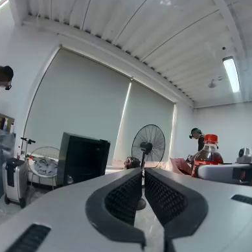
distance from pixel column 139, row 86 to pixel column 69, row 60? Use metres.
1.68
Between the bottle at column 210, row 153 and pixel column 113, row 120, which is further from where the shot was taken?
pixel column 113, row 120
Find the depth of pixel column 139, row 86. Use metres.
2.34
